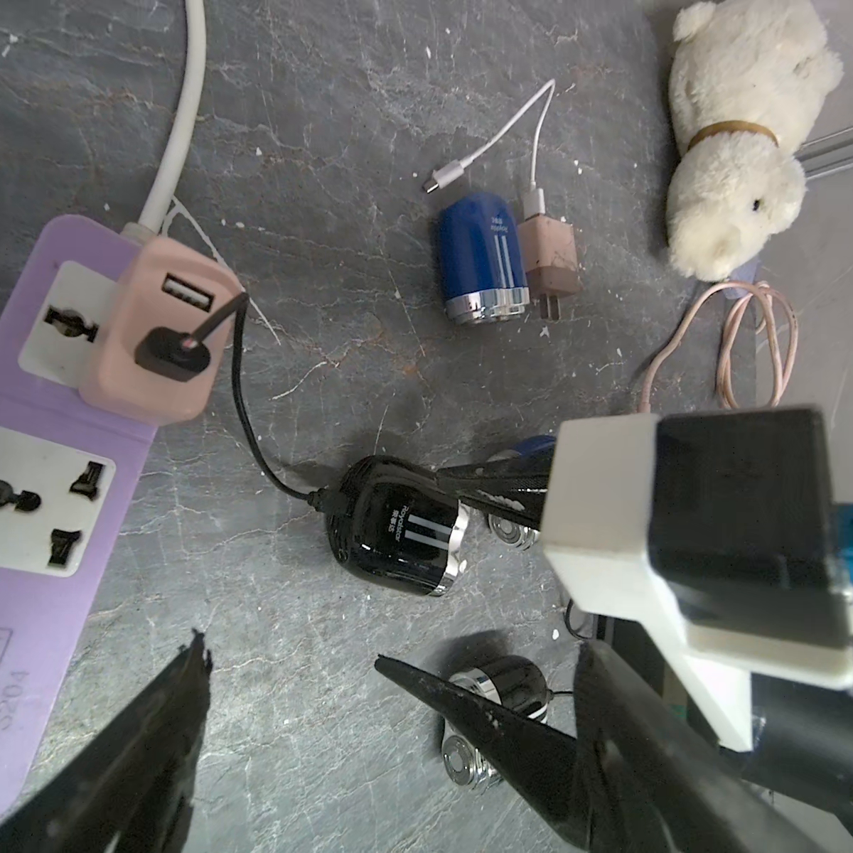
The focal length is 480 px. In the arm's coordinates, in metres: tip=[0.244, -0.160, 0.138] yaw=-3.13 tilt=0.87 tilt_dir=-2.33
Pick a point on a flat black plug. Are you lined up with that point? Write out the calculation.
Flat black plug: pixel (168, 353)
Going straight down, the gripper lands at: (195, 573)
Offset right in the image ≈ -0.033 m
Offset up in the image ≈ 0.064 m
Image right, in the arm's axes = (cos(yaw), sin(yaw)) = (cos(-3.13), sin(-3.13)) = (-1.000, -0.012)
Image up, in the arm's axes = (-sin(yaw), cos(yaw)) = (0.012, -1.000)
Move = offset right * image right + offset up * image up = -0.033 * (-1.000, -0.012) + 0.064 * (0.012, -1.000) = (0.034, -0.064) m
Goal = tip + move = (0.244, -0.160) + (0.034, -0.064) = (0.278, -0.224) m
Distance to move = sqrt(0.034^2 + (-0.064)^2) = 0.072 m
Lined up (within 0.02 m)? 0.072 >= 0.02, so no
